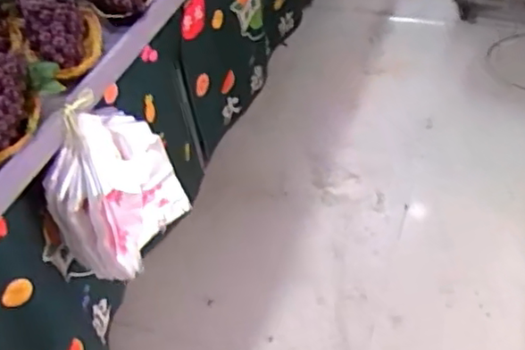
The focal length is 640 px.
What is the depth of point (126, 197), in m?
1.248
